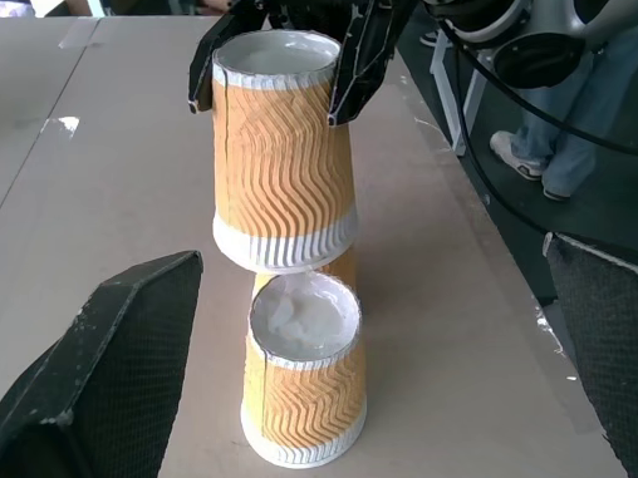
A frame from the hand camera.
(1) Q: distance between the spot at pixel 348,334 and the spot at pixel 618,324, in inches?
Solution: Roughly 5.7 in
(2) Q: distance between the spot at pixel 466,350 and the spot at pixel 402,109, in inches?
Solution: Roughly 11.6 in
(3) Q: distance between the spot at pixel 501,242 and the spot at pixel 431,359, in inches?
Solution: Roughly 4.9 in
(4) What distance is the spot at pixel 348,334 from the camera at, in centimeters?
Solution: Roughly 21.4 cm
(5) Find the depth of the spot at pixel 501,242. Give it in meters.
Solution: Roughly 0.369 m
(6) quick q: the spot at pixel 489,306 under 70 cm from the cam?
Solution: Yep
